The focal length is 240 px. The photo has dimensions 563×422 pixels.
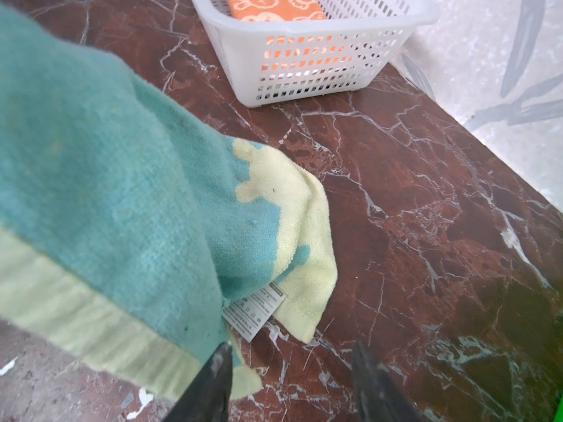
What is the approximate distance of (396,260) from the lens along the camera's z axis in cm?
23.5

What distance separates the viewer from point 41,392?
0.158 meters

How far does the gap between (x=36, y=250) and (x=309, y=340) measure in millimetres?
177

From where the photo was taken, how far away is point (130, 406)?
0.524ft

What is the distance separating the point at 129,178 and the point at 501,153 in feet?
1.538

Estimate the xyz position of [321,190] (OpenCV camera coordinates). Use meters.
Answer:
(0.037, -0.018, 0.230)

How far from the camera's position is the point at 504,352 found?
0.677ft

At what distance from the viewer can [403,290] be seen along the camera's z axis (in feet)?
0.726

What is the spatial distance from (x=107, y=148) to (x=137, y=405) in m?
0.169

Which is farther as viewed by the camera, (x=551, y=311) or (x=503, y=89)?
(x=503, y=89)

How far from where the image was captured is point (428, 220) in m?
0.262

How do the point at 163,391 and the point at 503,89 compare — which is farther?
the point at 503,89

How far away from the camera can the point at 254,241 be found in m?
0.173

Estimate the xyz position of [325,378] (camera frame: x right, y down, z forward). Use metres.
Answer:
(0.033, 0.117, 0.181)

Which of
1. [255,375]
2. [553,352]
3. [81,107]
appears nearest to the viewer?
[81,107]

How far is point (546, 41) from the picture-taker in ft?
0.923

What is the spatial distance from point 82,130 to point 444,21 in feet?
1.563

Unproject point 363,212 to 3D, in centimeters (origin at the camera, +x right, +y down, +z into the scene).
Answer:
(8.7, 0.2, 25.6)

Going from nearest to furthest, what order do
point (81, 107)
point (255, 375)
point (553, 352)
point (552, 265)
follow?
point (81, 107)
point (255, 375)
point (553, 352)
point (552, 265)

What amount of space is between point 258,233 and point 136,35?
0.341 metres

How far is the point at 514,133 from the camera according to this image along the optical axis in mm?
334

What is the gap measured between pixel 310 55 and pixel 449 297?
25.9 cm

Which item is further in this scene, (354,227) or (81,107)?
(354,227)
